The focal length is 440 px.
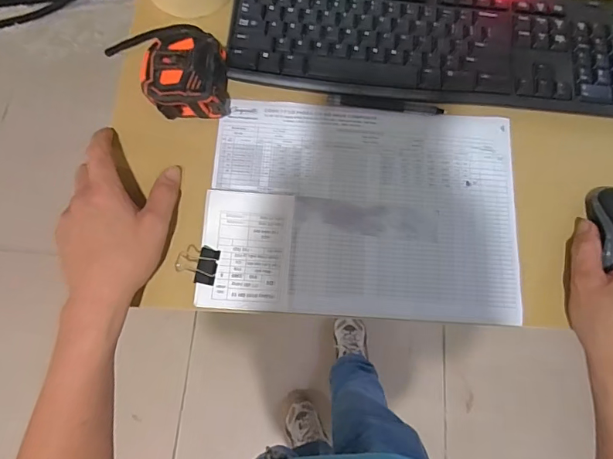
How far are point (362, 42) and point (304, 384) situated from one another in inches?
44.46

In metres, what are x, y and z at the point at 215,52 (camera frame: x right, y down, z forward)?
(-0.084, -0.162, 0.410)

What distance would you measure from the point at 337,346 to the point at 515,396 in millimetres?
557

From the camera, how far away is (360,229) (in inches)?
16.50

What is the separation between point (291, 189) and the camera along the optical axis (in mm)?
427

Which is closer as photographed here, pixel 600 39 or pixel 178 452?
pixel 600 39

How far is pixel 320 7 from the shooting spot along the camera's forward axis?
456 millimetres

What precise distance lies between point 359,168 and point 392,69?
107 mm

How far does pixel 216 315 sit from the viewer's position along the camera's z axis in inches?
55.54

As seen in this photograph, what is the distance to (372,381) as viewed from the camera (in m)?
1.03

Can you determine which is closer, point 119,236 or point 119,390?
point 119,236

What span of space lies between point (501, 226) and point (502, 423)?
1185mm

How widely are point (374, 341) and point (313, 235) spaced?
3.478 ft

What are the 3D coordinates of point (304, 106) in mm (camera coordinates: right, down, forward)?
(-2, -125, 451)

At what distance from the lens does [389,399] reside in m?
1.37

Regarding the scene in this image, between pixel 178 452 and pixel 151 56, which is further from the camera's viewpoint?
pixel 178 452

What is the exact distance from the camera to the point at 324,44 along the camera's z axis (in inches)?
17.54

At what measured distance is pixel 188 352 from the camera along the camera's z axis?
139.6 centimetres

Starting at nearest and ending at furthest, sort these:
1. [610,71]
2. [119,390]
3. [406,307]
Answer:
1. [406,307]
2. [610,71]
3. [119,390]

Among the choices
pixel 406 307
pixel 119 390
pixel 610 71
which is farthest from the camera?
pixel 119 390

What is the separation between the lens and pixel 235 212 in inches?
16.31

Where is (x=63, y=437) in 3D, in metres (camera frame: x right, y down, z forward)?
(-0.180, 0.154, 0.331)

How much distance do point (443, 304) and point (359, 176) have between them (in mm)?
143
